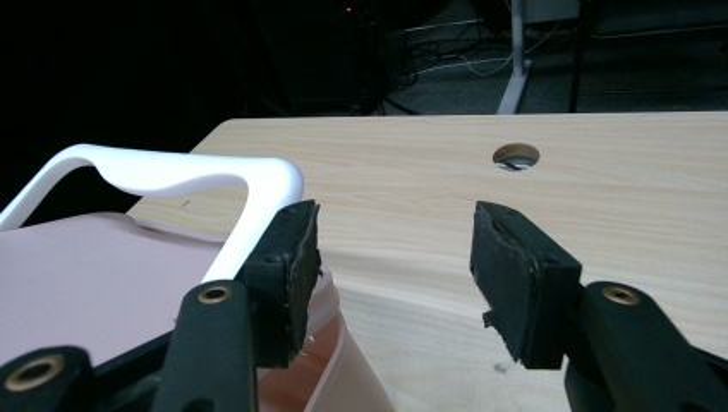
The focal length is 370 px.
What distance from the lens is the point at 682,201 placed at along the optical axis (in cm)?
32.0

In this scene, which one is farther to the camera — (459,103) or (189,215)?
(459,103)

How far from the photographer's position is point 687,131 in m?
0.37

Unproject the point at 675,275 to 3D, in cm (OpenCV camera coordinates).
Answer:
(23.7, 5.2, 28.0)

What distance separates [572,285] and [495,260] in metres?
0.02

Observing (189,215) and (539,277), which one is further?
(189,215)

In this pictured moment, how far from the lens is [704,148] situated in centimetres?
35.1

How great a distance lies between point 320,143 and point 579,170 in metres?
0.34

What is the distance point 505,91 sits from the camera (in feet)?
5.16

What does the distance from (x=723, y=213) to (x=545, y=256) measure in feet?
1.14

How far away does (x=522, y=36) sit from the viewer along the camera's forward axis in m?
1.50

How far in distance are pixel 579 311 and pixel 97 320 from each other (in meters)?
0.20

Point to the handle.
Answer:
[172,172]

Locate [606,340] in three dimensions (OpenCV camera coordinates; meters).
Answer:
(0.037, 0.020, 0.056)

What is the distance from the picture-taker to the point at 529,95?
1539 millimetres

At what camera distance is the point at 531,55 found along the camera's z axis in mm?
1744

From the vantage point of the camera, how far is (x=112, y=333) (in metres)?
0.17

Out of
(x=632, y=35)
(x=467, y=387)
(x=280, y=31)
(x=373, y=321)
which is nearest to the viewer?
(x=467, y=387)
